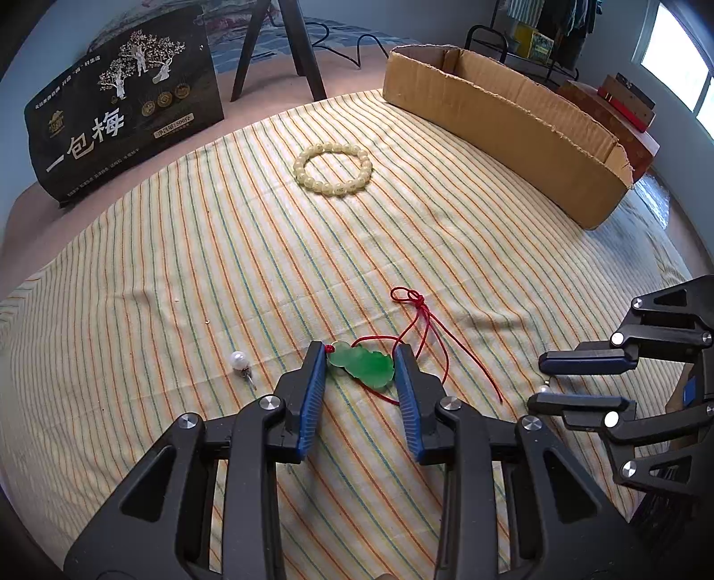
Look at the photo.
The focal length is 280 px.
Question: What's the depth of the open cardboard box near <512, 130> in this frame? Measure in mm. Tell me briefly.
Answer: 173 millimetres, roughly.

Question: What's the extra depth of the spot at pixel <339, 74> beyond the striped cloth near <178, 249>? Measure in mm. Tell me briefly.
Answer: 163 millimetres, approximately.

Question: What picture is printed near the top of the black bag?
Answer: The black bag has a picture of pale trees printed on it.

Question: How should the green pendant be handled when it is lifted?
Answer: Hold it gently but securely, and keep its thin cord from snagging.

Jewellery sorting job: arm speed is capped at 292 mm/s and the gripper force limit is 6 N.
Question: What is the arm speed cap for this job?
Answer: 292 mm/s

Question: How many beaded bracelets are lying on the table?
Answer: One

